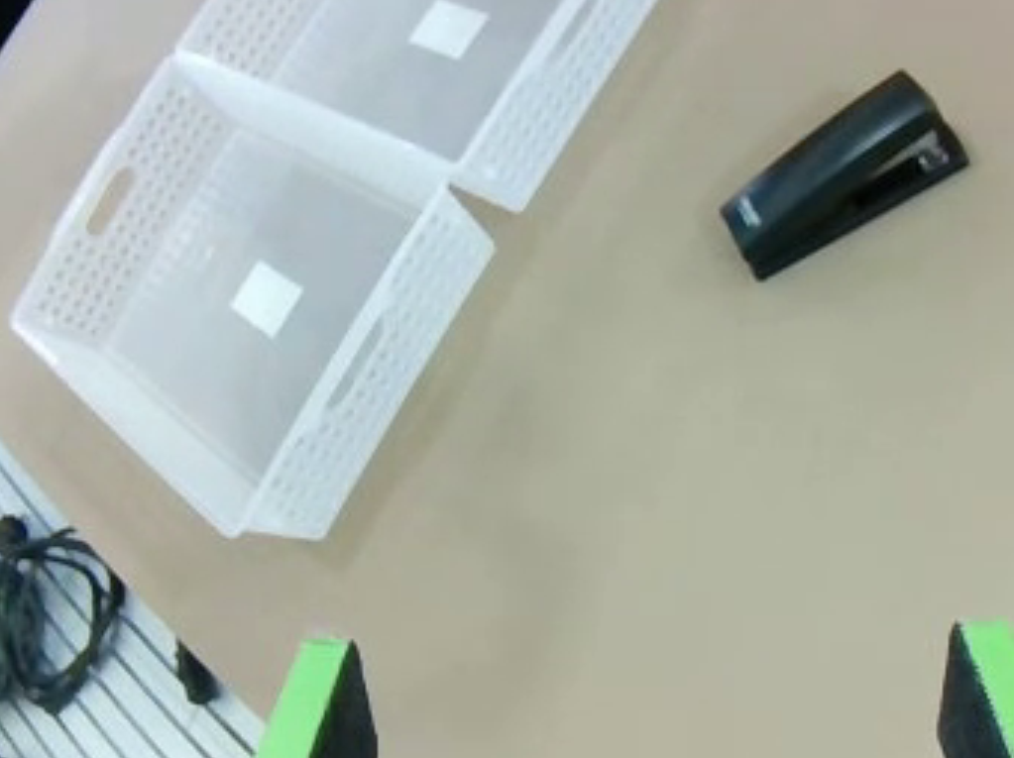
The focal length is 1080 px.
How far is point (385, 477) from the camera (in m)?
0.573
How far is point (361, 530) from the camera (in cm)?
56.8
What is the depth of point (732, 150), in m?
0.558
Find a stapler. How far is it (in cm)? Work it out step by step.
Pixel: (845, 170)
Endpoints: (736, 244), (941, 112)
Span in pixels = √((941 - 736)² + (244 - 112)²) = 244 px
True span ≈ 11.3 cm
Distance from the camera = focal length × true span / span in pixels = 1080 × 11.3 / 244 = 50.0 cm
